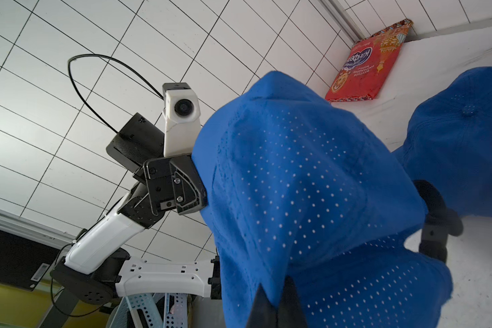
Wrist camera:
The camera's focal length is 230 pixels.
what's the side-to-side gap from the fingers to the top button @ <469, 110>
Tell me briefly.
Best guess: 266 mm right.
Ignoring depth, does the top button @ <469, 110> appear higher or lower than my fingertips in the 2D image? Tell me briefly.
In the 2D image, the top button @ <469, 110> appears higher than the fingertips.
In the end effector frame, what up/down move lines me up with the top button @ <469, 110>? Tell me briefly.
Offset is 6 mm up.
